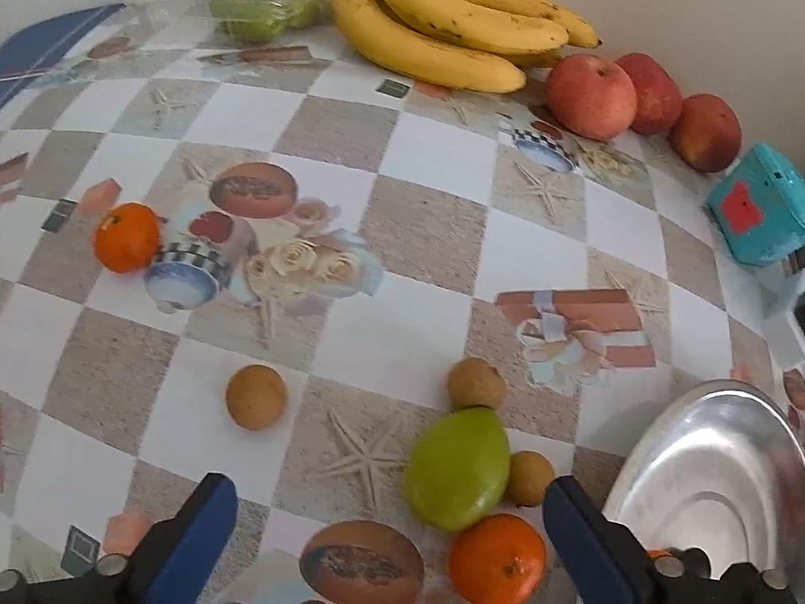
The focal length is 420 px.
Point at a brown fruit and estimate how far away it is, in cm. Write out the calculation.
Pixel: (256, 396)
Opposite edges: (252, 364), (261, 431)
Span in the image = √((261 - 252)² + (431 - 364)²) = 68 px
Actual span ≈ 2.8 cm
Distance = focal length · actual span / span in the image = 420 · 2.8 / 68 = 17.3 cm
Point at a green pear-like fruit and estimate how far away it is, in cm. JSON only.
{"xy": [458, 470], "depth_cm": 14.9}
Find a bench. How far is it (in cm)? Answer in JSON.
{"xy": [434, 158], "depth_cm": 23.6}
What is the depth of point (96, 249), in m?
0.171
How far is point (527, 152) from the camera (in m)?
0.250
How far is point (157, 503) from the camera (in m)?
0.159
